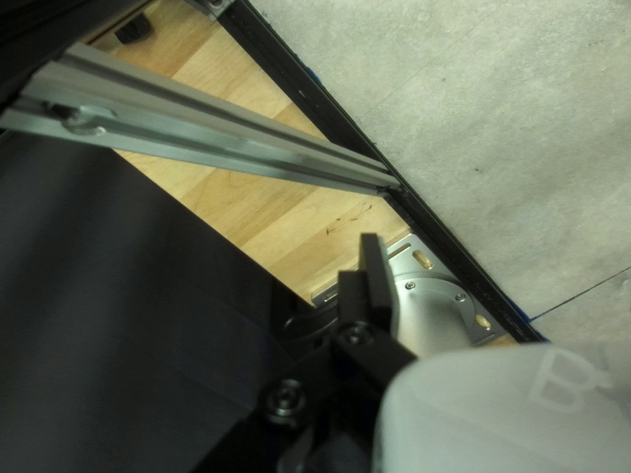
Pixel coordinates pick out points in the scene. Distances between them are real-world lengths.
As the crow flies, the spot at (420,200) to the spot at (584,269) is 198 mm.
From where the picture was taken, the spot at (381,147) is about 380 mm away.
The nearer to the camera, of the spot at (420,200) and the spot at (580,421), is the spot at (580,421).
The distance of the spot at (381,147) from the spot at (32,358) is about 319 mm.
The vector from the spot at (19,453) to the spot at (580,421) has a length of 377 mm.
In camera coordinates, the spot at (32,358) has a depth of 361 mm.
